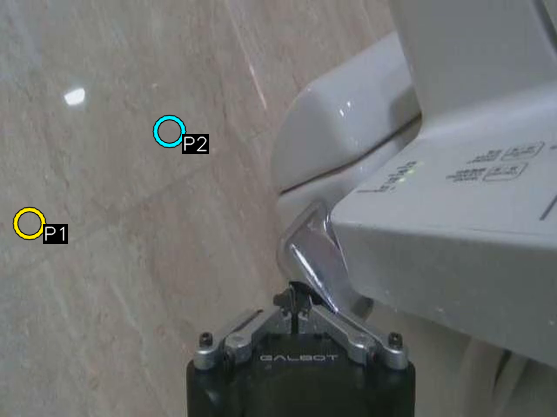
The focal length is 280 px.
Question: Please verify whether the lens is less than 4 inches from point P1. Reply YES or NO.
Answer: NO

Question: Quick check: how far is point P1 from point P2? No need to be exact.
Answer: 5 inches

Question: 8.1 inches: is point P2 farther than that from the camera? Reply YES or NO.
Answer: YES

